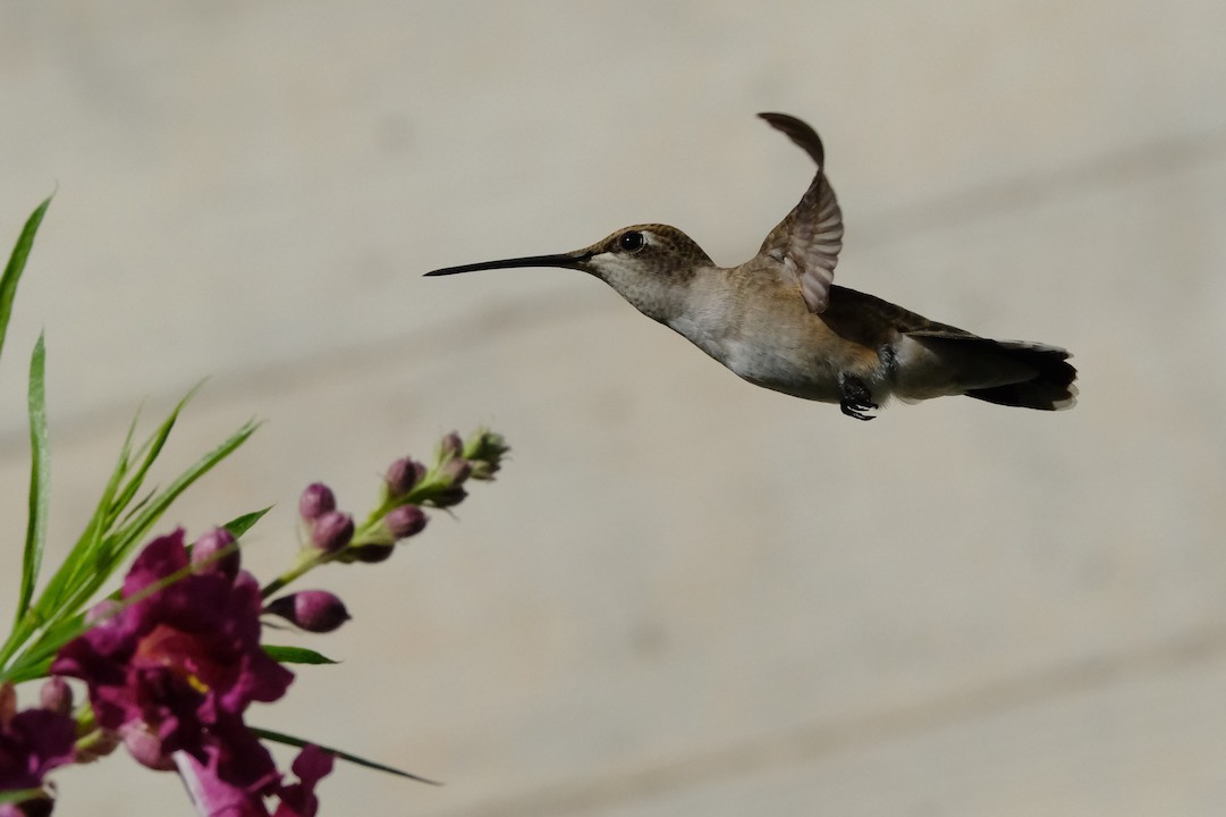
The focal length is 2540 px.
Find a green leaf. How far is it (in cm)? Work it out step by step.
Pixel: (36, 477)
Endpoints: (20, 617), (40, 335)
Span in the image = sqrt((40 - 20)^2 + (617 - 335)^2) = 283 px
Physical span: about 3.3 cm
Distance from the camera = focal length * physical span / span in the image = 2540 * 3.3 / 283 = 29.6 cm
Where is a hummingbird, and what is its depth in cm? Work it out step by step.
Pixel: (808, 314)
Endpoints: (431, 271), (1074, 396)
Span in the image = sqrt((1074 - 431)^2 + (396 - 271)^2) = 655 px
Physical span: about 9.4 cm
Distance from the camera = focal length * physical span / span in the image = 2540 * 9.4 / 655 = 36.5 cm
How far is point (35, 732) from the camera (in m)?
0.25
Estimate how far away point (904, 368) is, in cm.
38.0
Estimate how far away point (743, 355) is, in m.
0.36
